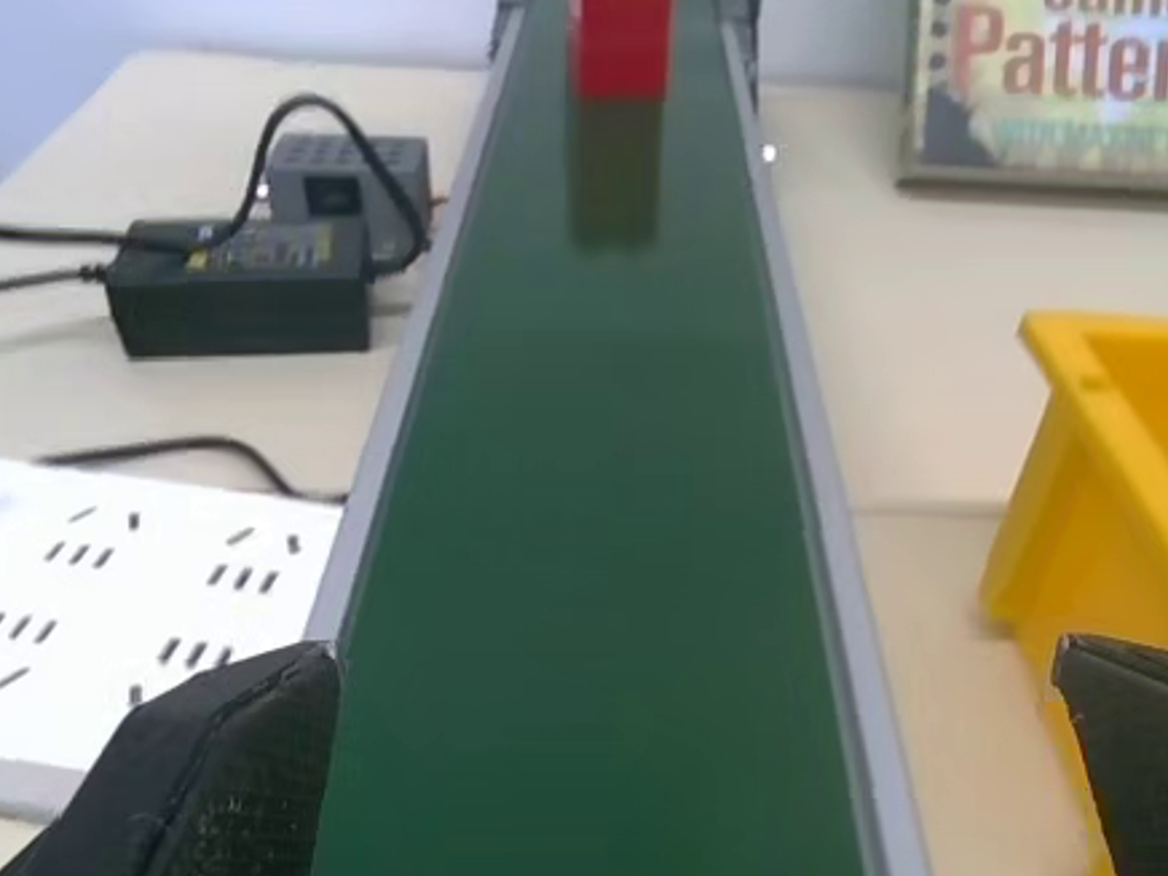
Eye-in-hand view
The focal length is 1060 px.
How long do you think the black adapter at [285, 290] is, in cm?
8.7 cm
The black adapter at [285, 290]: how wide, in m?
0.041 m
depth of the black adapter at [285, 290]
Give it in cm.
36.1 cm
